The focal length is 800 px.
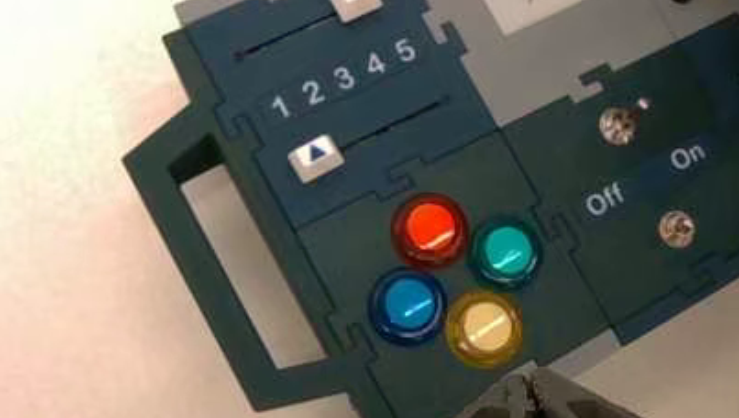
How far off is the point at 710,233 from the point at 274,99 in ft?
0.663

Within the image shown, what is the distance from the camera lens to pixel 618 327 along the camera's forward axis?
1.094 feet

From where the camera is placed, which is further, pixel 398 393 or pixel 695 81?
pixel 695 81

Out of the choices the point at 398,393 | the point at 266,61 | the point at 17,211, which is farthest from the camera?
the point at 17,211

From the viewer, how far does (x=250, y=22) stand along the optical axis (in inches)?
14.08

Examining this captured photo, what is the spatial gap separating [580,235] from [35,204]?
27.1 centimetres

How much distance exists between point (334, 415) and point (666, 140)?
21.2cm

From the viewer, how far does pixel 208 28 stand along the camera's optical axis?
35.6 cm

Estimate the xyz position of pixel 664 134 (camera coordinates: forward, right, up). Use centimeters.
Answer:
(35.5, 13.6, 3.5)

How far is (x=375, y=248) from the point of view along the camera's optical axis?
0.336 meters

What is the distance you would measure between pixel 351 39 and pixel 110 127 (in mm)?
150

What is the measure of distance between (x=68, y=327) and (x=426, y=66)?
217mm

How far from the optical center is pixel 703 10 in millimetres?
372

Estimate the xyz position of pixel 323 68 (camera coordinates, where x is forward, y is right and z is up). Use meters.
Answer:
(0.354, -0.018, 0.060)

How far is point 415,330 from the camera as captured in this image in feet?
1.063

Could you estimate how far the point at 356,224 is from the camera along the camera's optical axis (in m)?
0.339

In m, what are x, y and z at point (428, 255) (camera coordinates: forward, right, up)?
(0.329, 0.025, -0.020)

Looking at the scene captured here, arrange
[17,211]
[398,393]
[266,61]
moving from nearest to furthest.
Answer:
[398,393] → [266,61] → [17,211]

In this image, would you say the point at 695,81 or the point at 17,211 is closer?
the point at 695,81

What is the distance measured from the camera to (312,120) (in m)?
0.348

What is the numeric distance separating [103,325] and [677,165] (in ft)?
0.946

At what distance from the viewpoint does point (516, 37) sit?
0.364 metres
